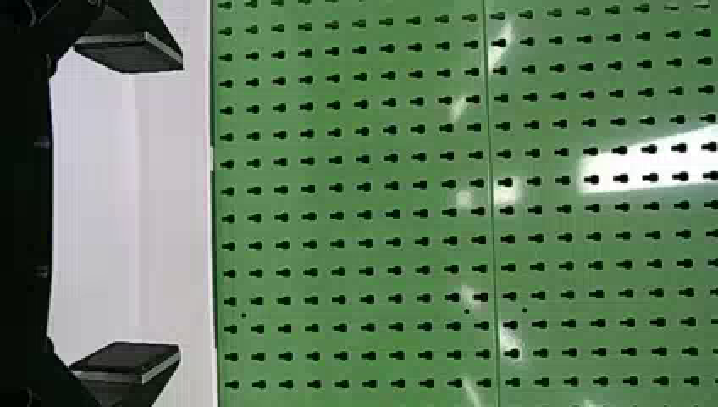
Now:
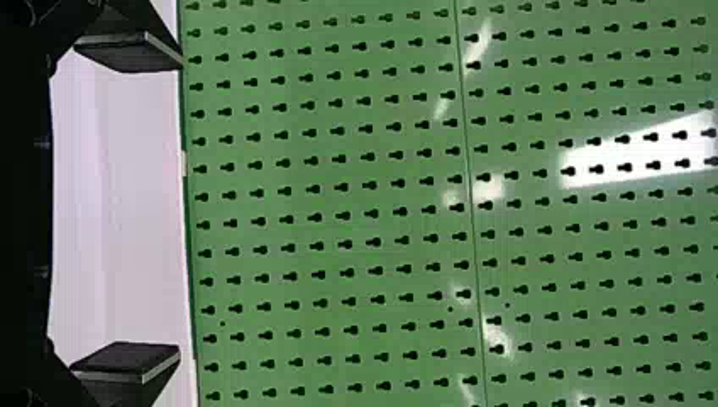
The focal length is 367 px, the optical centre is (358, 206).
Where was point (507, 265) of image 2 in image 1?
[525, 270]
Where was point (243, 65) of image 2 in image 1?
[272, 64]
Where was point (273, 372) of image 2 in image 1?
[291, 364]
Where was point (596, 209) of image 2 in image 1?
[619, 218]
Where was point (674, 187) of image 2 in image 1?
[701, 199]
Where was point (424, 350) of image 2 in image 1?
[439, 350]
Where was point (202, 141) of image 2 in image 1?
[230, 137]
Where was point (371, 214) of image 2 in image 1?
[392, 214]
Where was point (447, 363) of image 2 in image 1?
[462, 365]
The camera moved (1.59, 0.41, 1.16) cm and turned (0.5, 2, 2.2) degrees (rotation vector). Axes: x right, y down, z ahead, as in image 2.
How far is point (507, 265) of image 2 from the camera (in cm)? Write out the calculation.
In image 1: (525, 270)
Lens distortion: small
With the camera's turn undone = (525, 270) rotated by (-0.5, -2, -2.2) degrees = (512, 266)
Disparity in x = 512 − 507 = 5 px, too small to triangulate
Depth by eye ≈ 62.8 cm
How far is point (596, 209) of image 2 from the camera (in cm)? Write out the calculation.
In image 1: (619, 218)
Lens distortion: small
With the camera's turn undone = (619, 218) rotated by (-0.5, -2, -2.2) degrees = (601, 211)
Disparity in x = 601 − 596 = 5 px, too small to triangulate
Depth by eye ≈ 62.9 cm
